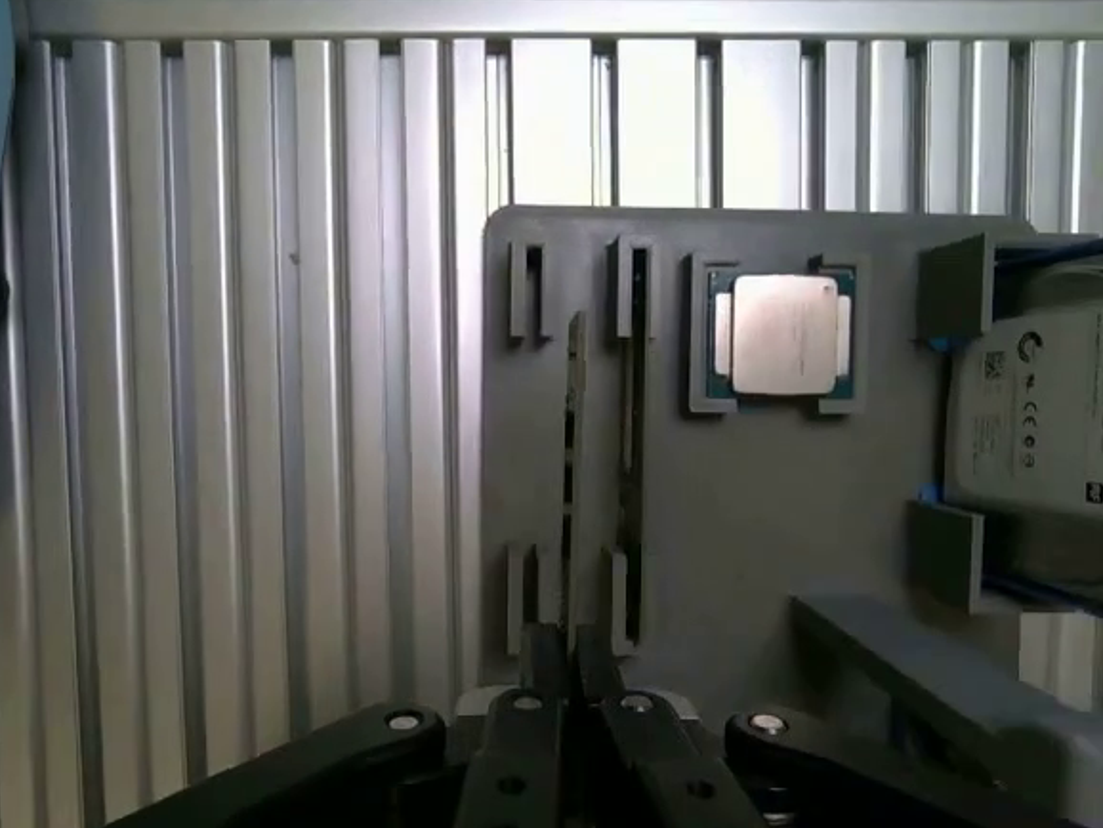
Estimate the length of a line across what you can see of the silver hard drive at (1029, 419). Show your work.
Real size ≈ 6.2 cm
Edges: (1029, 311), (1029, 510)
Size in pixels = 510 − 311 = 199 px
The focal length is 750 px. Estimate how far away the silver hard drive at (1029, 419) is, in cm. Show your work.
Depth = focal length × real size / size in pixels = 750 × 6.2 / 199 = 23.4 cm
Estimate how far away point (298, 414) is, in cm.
27.9
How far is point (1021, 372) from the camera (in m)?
0.235
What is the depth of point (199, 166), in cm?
27.3
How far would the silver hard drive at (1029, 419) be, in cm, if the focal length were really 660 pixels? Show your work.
Depth = focal length × real size / size in pixels = 660 × 6.2 / 199 = 20.6 cm
